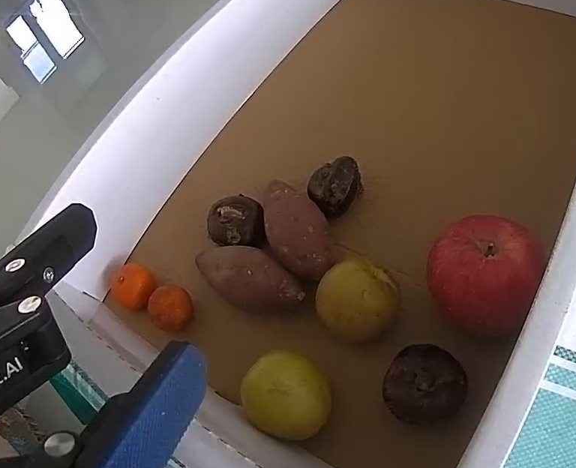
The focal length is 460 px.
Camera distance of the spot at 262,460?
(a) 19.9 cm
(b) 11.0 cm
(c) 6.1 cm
(a)
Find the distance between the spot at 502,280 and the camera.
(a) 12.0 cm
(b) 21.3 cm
(b)
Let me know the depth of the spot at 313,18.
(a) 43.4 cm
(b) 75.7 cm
(a)
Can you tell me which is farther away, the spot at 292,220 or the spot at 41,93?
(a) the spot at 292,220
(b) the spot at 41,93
(b)
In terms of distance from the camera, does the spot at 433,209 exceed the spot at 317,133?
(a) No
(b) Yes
(a)
